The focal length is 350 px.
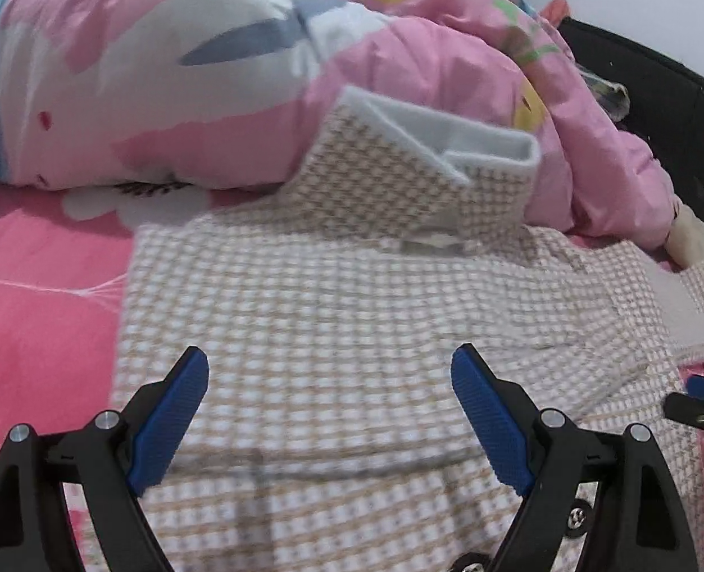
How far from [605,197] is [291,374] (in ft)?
1.34

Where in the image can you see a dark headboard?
(693, 138)

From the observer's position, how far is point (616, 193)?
0.32 meters

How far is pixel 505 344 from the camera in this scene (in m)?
0.23

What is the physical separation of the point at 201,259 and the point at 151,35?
0.18 meters

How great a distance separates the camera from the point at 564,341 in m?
0.25

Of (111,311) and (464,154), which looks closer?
(111,311)

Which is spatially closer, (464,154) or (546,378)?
(546,378)

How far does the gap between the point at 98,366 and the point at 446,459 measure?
8.52 inches

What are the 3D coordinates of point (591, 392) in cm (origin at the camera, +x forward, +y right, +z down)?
(21.2, 18.7, 8.6)

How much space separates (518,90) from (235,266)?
1.023 ft

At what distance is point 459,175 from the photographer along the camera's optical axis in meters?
0.26

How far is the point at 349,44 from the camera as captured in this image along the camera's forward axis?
9.21 inches

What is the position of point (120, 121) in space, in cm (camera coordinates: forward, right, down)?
(21.5, -19.1, -13.4)

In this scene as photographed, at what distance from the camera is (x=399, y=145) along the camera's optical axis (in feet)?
0.80

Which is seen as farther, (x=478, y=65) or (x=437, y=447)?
(x=478, y=65)

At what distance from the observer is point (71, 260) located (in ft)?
0.77

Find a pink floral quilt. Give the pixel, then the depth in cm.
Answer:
(194, 59), 19.4 cm

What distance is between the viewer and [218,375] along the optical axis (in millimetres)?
179
